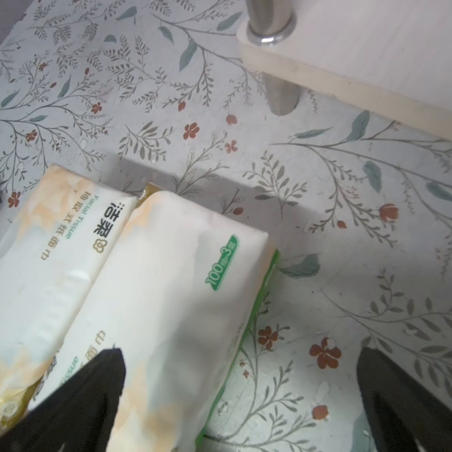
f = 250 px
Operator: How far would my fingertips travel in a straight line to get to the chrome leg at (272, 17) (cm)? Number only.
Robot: 17
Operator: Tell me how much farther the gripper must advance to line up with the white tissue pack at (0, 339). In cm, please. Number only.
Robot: 4
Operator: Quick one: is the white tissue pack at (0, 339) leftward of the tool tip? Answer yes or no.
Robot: yes
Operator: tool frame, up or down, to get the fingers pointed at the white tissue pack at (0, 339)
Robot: down
